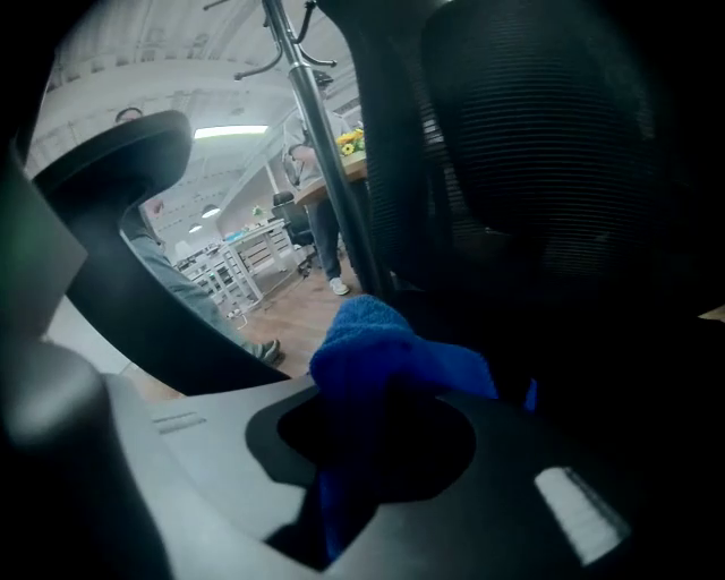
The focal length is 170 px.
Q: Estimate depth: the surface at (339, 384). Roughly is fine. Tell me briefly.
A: In this image, the depth of the surface at (339, 384) is roughly 3 in.
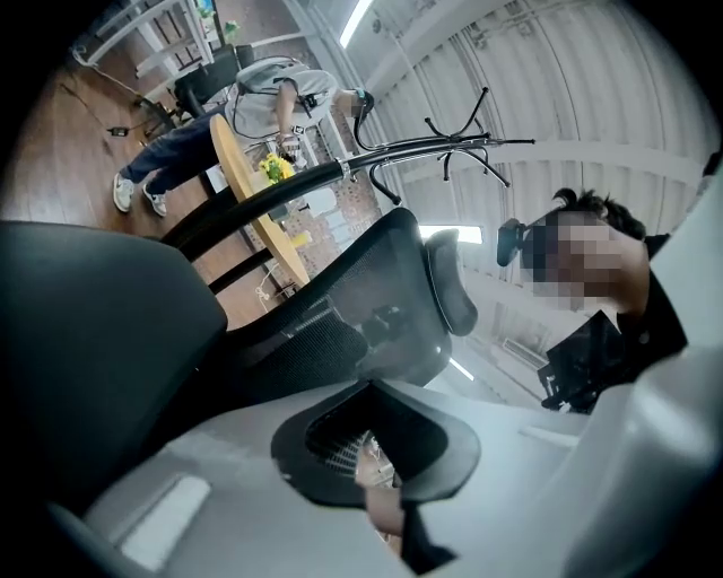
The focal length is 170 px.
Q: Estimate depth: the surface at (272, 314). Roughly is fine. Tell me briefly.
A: In this image, the depth of the surface at (272, 314) is roughly 9 in.
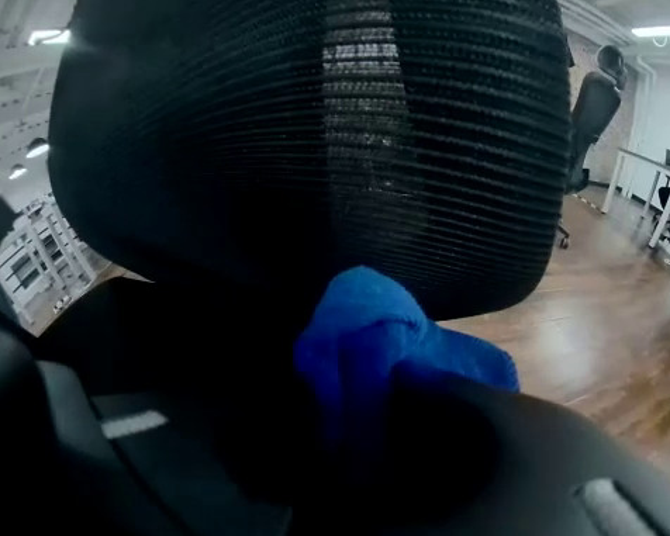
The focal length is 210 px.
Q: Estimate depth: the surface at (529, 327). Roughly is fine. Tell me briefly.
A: In this image, the depth of the surface at (529, 327) is roughly 25 in.
